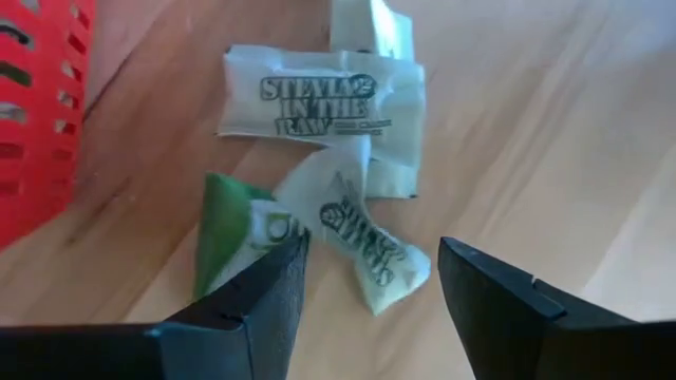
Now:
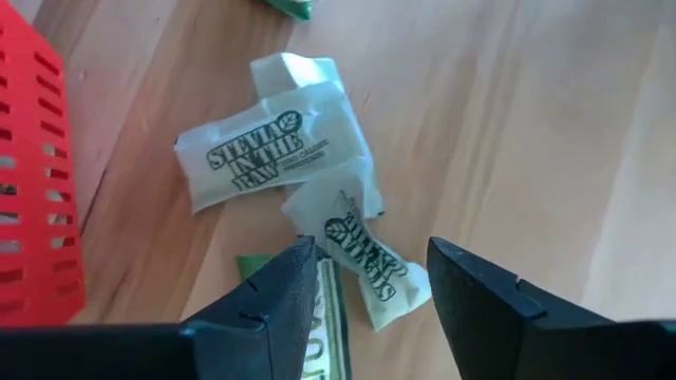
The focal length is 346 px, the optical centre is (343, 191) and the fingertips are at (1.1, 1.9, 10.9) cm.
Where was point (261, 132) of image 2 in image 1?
[330, 83]
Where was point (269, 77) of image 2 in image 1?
[350, 20]
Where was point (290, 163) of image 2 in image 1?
[345, 128]
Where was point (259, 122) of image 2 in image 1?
[331, 72]
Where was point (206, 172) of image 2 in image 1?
[252, 99]
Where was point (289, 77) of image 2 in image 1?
[372, 28]
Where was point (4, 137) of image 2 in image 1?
out of view
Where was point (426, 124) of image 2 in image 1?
[479, 122]
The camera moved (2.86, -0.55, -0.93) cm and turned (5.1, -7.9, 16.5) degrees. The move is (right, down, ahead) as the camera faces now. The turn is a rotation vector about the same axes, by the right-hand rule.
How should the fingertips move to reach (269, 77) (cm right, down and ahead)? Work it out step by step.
Match in image 1: (350, 20)
Lens distortion: small
With the camera's turn undone = (350, 20) rotated by (-5.1, 7.9, -16.5) degrees = (353, 54)
Disparity in x = 353 - 269 = 84 px
Pixels from centre = 353 - 343 = 10 px
Depth = (focal length * move right - pixels from centre * move ahead) / disparity = (346 * 2.86 - 10 * (-0.93)) / 84 = (989.56 - (-9.3)) / 84 = 998.86 / 84 = 11.9 cm
Right of the camera = (x - centre x) * depth / focal length = (269 - 343) * 11.9 / 346 = -2.5 cm
Down from the camera = (y - centre y) * depth / focal length = (77 - 191) * 11.9 / 346 = -3.9 cm
Offset = (right, down, depth) - fingertips = (-2.5, -3.9, 11.9) - (1.1, 1.9, 10.9) = (-3.6, -5.8, 1.0) cm
Would closing now pinch that exact spot? no
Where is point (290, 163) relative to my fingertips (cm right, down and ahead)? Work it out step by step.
Match in image 1: (345, 128)
Lens distortion: small
With the camera's turn undone = (345, 128) rotated by (-5.1, 7.9, -16.5) degrees = (379, 154)
Disparity in x = 379 - 290 = 89 px
Pixels from centre = 379 - 343 = 36 px
Depth = (focal length * move right - pixels from centre * move ahead) / disparity = (346 * 2.86 - 36 * (-0.93)) / 89 = (989.56 - (-33.48)) / 89 = 1023.04 / 89 = 11.5 cm
Right of the camera = (x - centre x) * depth / focal length = (290 - 343) * 11.5 / 346 = -1.8 cm
Down from the camera = (y - centre y) * depth / focal length = (163 - 191) * 11.5 / 346 = -0.9 cm
Offset = (right, down, depth) - fingertips = (-1.8, -0.9, 11.5) - (1.1, 1.9, 10.9) = (-2.9, -2.8, 0.6) cm
Would closing now pinch that exact spot? no
